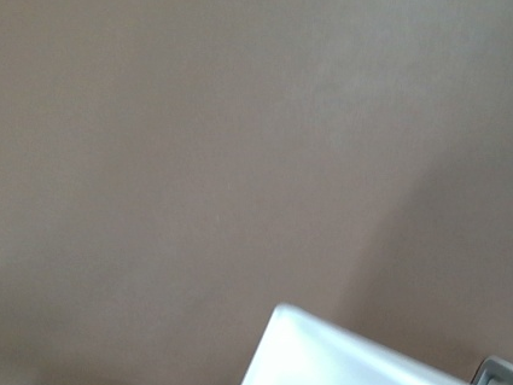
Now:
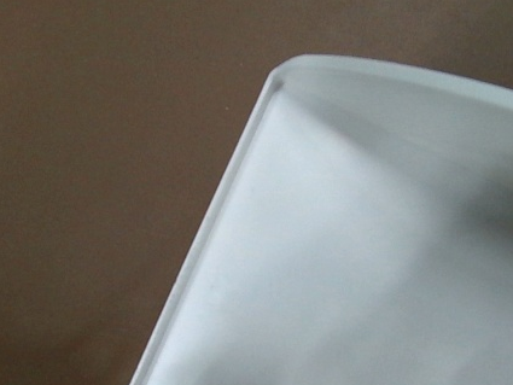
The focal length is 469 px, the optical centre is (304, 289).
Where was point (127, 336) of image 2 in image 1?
[141, 378]
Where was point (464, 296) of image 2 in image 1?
out of view
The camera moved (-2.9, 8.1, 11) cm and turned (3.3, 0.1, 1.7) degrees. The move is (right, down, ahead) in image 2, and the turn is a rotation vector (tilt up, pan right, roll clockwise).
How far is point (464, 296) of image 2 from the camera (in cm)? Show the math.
In image 1: out of view, so can't triangulate
Depth ≈ 17.1 cm
